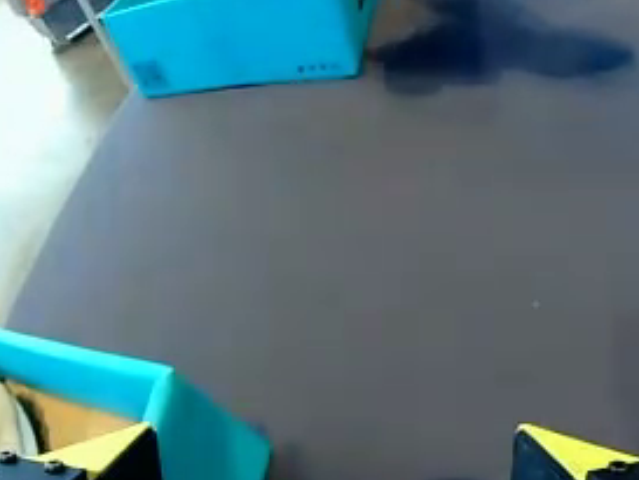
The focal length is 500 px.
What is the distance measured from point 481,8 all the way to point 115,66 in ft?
8.068

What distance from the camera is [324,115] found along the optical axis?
0.524 meters

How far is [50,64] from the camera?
285.9 centimetres

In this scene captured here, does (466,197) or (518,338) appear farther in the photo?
(466,197)

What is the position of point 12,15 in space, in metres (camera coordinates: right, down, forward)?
(-3.154, -2.293, 3.974)

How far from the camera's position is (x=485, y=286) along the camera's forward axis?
0.361 meters

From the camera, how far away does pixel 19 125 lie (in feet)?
8.085

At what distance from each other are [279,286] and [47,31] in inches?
129.50

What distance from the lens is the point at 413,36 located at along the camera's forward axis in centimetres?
58.2

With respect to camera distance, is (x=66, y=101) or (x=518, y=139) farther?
(x=66, y=101)

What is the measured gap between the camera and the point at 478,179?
16.69 inches

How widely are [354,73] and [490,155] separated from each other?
0.649ft

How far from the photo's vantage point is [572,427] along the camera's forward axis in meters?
0.283

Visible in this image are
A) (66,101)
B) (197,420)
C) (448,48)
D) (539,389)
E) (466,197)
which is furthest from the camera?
(66,101)

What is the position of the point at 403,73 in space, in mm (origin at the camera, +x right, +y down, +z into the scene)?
(95, -190, 538)

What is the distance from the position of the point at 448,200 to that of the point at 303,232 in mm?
130

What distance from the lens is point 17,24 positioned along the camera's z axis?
374.9 cm

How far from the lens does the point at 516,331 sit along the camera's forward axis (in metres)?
0.334

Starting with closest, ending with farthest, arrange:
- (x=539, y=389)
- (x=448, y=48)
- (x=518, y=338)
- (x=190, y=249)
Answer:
1. (x=539, y=389)
2. (x=518, y=338)
3. (x=190, y=249)
4. (x=448, y=48)

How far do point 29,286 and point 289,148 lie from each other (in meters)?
0.325

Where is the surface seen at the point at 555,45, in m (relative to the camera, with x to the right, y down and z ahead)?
(0.284, -0.237, 0.519)

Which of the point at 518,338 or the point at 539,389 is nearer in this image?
the point at 539,389

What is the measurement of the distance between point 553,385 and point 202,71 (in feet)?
1.705
